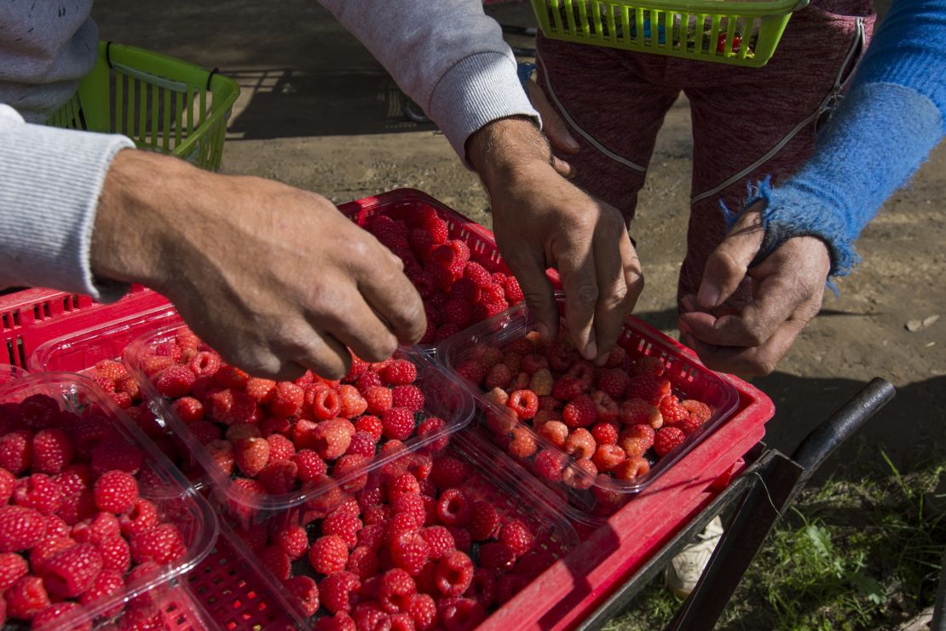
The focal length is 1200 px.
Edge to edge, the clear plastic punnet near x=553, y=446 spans 12.1 cm.
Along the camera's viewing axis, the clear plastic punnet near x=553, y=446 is 68.6 cm out.
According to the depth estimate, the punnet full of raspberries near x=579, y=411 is 70.5 cm from the camera.
